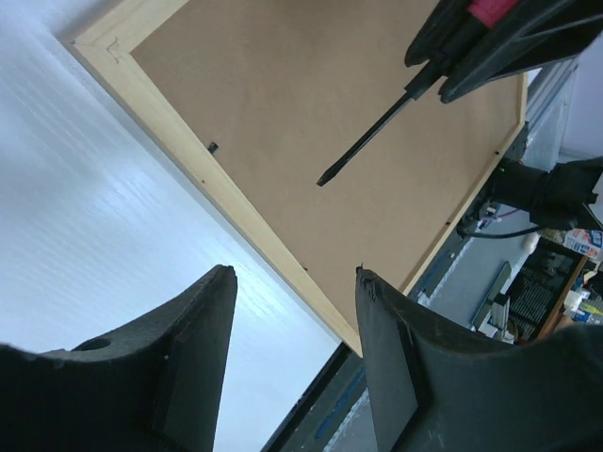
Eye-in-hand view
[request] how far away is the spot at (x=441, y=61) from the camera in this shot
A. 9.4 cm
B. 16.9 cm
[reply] B
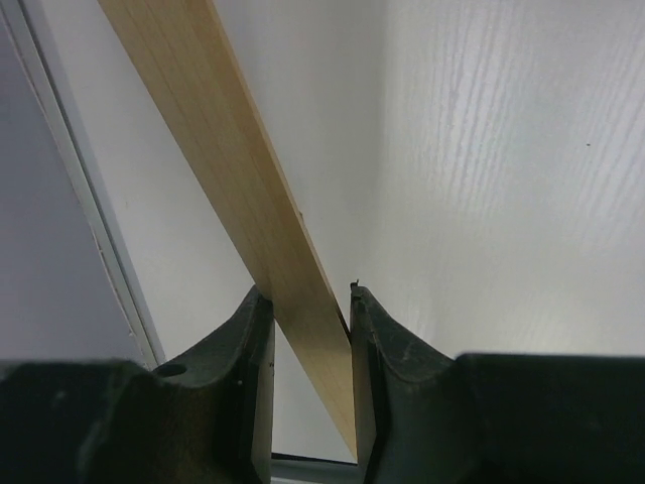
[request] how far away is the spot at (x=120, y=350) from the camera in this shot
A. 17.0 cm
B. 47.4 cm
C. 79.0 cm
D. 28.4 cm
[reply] D
